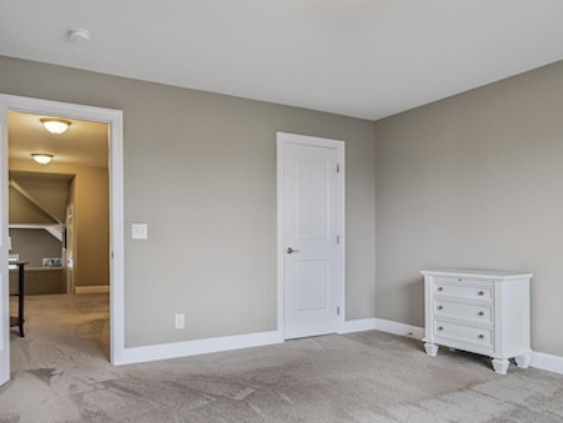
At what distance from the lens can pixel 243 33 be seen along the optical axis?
289cm

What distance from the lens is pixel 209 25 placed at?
2771mm

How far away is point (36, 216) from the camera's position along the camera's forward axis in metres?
9.36

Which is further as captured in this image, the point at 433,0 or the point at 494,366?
the point at 494,366

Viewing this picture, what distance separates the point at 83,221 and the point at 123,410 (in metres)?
6.78

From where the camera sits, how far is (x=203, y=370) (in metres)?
3.23

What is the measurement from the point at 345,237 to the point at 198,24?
110 inches

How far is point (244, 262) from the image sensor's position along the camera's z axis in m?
4.07

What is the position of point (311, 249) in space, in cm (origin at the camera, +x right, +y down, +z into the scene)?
(29, 40, 450)

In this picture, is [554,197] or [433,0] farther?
[554,197]

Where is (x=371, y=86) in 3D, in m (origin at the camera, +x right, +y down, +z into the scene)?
(0.78, -1.10, 3.98)

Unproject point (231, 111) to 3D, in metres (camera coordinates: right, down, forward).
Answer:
(-0.49, -0.94, 4.08)

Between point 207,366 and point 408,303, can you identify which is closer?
point 207,366

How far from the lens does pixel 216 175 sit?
13.0 ft

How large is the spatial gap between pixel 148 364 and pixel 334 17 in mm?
2883

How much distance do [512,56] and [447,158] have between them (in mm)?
1120

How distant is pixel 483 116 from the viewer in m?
4.06

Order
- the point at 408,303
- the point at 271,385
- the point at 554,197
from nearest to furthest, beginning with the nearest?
the point at 271,385
the point at 554,197
the point at 408,303

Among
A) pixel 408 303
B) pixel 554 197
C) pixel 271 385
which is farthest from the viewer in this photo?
pixel 408 303

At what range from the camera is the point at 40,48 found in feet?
9.71

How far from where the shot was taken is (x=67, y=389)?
2.73 m

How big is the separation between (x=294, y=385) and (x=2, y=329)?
2099 mm

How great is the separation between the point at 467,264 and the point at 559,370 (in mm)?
1085
